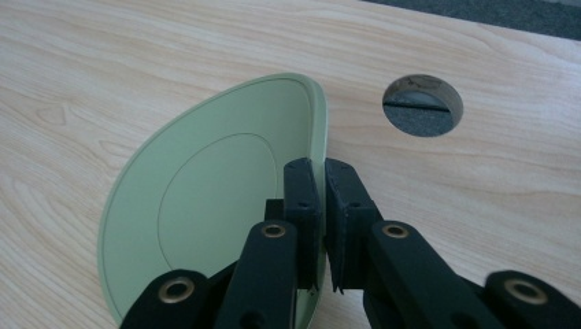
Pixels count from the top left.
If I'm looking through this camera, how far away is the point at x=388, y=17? Approximately 0.231 m.
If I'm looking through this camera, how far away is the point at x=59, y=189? Approximately 0.197 m.
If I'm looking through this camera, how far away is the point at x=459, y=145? Approximately 0.178 m.
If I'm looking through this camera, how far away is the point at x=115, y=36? Approximately 0.258 m.
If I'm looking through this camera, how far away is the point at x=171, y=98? Approximately 0.220 m.
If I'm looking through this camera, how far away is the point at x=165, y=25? Approximately 0.256 m.
